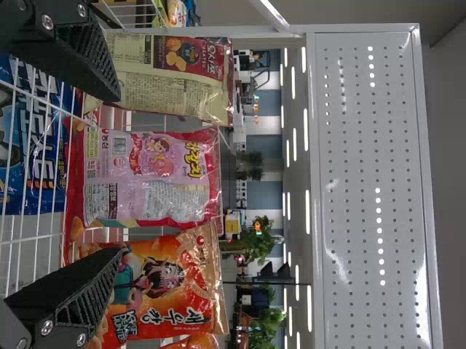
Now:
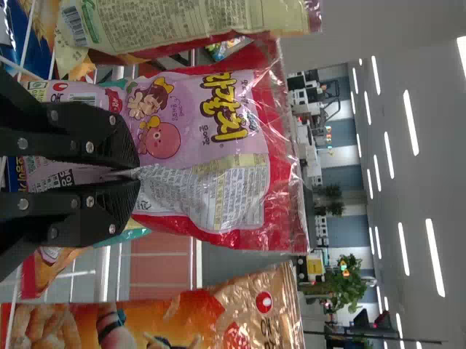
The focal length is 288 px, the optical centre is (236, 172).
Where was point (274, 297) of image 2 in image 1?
[205, 238]
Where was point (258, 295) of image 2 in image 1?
[197, 237]
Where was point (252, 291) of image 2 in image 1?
[194, 235]
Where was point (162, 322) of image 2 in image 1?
[151, 250]
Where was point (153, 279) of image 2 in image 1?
[137, 231]
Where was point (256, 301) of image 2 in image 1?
[196, 240]
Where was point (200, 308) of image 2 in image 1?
[169, 243]
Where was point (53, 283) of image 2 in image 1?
[83, 233]
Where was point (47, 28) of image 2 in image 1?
hidden
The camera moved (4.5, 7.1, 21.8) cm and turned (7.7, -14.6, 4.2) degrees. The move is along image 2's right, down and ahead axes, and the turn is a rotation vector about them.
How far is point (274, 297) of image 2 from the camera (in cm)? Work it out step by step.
Match in image 1: (205, 238)
Lens distortion: small
Corrected for the turn = (205, 238) rotated by (-7.7, 14.6, -4.2) degrees = (286, 281)
Shift in y = 281 - 297 = -16 px
Pixels from centre = 281 - 172 = 109 px
Depth = (focal length × move down - pixels from centre × move ahead) / shift = (288 × 7.1 - 109 × 21.8) / (-16) = (2044.8 - 2376.2) / (-16) = -331.4 / (-16) = 20.7 cm
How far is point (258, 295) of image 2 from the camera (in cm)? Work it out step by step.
Match in image 1: (197, 237)
Lens distortion: small
Corrected for the turn = (197, 237) rotated by (-7.7, 14.6, -4.2) degrees = (277, 279)
Shift in x = 277 - 258 = 19 px
Pixels from centre = 277 - 236 = 41 px
Depth = (focal length × move right - pixels from centre × move ahead) / shift = (288 × 4.5 - 41 × 21.8) / 19 = (1296 - 893.8) / 19 = 402.2 / 19 = 21.2 cm
